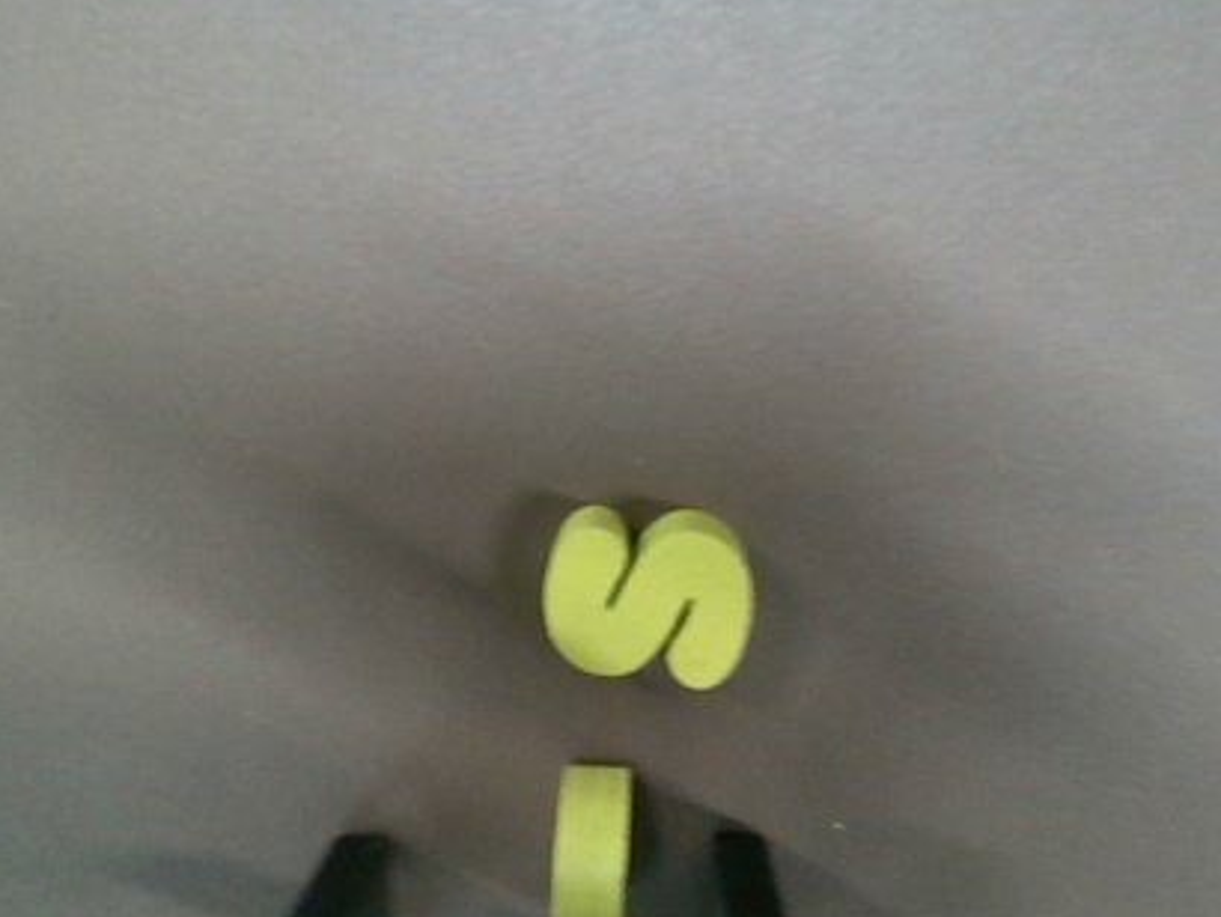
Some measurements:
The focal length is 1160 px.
* **the yellow letter near (623, 605) width, estimated:** 24mm
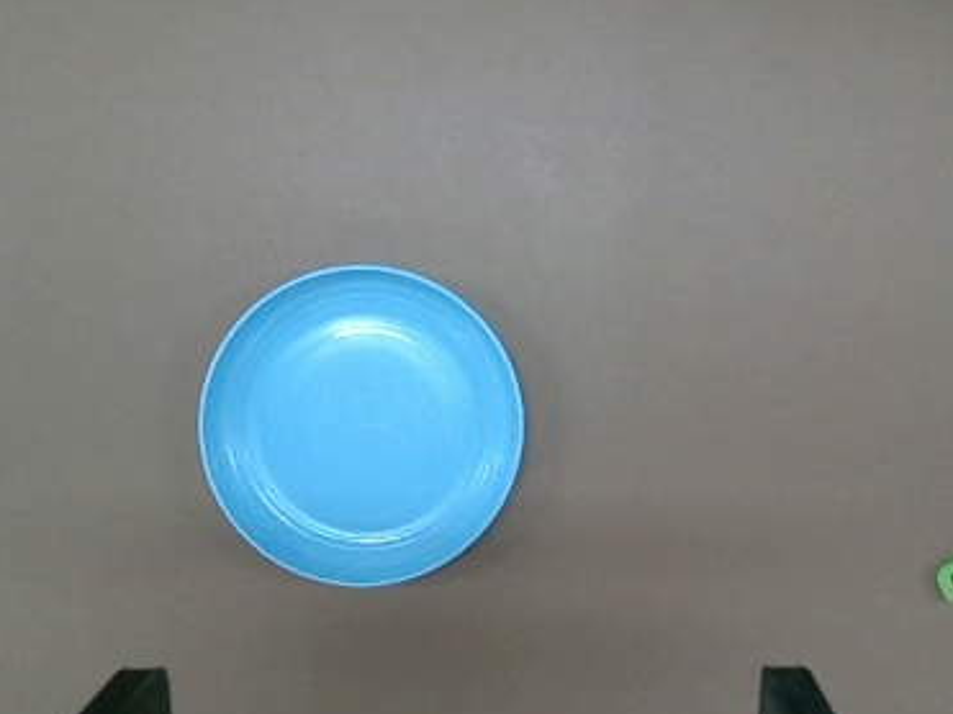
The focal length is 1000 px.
* **the blue plate width, estimated:** 198mm
